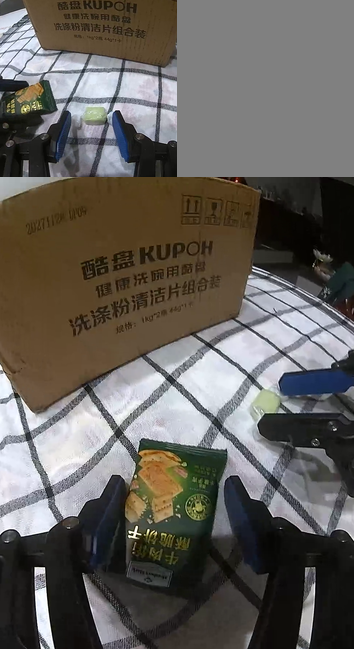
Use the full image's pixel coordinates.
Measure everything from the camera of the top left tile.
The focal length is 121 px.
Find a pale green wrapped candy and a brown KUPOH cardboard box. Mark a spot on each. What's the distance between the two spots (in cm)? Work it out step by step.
Pale green wrapped candy: at (94, 115), depth ≈ 12.6 cm
Brown KUPOH cardboard box: at (105, 19), depth ≈ 13.7 cm
Gap across the image ≈ 11.6 cm
Depth gap = 13.7 - 12.6 = 1.1 cm
Distance = sqrt(gap across the image^2 + depth gap^2) = sqrt(11.6^2 + 1.1^2) = 11.7 cm
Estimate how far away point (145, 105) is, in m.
0.135
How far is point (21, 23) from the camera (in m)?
0.368
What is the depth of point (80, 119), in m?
0.134
